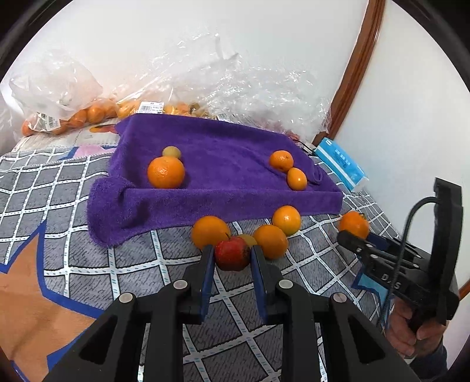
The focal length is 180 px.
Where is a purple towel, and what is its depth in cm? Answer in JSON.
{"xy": [231, 182], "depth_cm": 23.8}
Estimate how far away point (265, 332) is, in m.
0.111
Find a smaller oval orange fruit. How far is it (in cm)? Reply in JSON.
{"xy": [296, 177], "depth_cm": 26.9}
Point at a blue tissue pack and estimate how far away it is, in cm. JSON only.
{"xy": [328, 151], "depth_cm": 41.4}
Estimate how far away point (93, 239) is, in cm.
11.0
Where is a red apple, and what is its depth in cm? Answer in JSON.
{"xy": [232, 252], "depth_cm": 10.7}
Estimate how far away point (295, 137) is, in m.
0.455
